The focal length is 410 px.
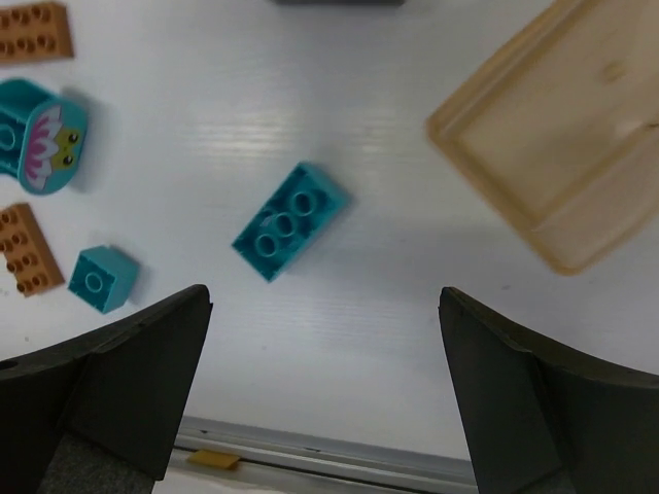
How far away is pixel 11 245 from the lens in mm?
287

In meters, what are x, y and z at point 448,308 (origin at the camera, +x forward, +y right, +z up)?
(0.139, 0.038, -0.022)

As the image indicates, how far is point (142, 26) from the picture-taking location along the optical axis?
238 mm

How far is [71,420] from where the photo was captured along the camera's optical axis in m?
0.074

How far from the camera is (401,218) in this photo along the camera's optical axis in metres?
0.224

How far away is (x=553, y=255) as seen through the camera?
209 millimetres

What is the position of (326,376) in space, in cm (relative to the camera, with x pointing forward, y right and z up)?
(25.6, -0.7, -8.4)

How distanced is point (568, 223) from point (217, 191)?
19.8 centimetres

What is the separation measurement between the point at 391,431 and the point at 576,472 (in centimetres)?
20.2

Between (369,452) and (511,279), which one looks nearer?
(511,279)

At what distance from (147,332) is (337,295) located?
0.149m

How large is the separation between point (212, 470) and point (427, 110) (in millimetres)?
286

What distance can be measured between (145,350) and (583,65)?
21.6cm

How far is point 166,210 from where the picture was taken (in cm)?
26.0

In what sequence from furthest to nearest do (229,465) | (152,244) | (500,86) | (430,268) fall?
1. (229,465)
2. (152,244)
3. (430,268)
4. (500,86)

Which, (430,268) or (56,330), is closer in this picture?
(430,268)

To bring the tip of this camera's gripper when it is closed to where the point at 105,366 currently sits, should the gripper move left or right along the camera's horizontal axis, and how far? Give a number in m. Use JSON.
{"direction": "left", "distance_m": 0.044}

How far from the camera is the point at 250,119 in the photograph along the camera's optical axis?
0.767 feet

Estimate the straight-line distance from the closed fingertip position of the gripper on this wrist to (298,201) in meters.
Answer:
0.082

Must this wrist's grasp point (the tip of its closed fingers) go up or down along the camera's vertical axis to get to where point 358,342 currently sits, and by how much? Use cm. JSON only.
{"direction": "down", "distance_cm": 4.1}

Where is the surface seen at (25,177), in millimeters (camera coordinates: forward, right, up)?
(234, -184, 39)

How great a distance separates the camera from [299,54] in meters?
0.219

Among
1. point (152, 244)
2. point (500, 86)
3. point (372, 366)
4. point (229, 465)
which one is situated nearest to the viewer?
point (500, 86)

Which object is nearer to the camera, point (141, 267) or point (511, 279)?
point (511, 279)

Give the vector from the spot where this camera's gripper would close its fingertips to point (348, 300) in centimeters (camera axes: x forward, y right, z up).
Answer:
(9.3, 1.2, -1.4)

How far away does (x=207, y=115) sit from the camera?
0.240 m

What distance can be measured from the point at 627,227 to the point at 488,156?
0.076 m
